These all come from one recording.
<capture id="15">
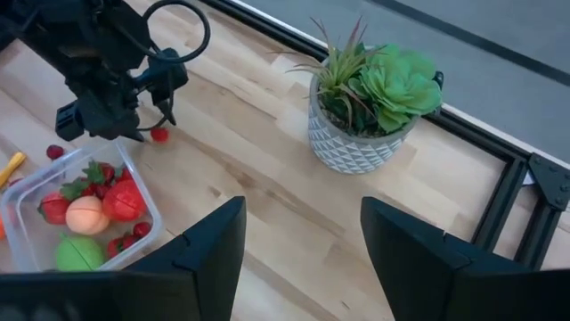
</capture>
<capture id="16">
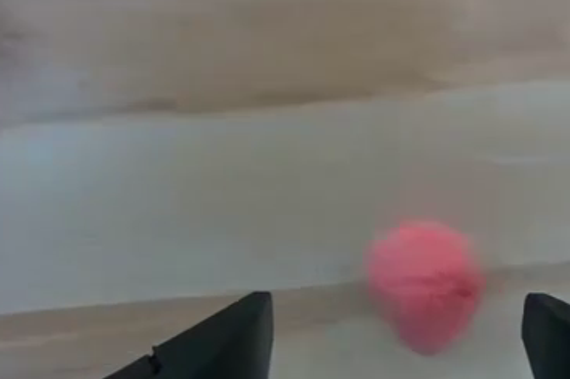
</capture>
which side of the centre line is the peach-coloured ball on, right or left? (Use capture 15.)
Left.
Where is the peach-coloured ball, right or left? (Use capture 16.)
Right.
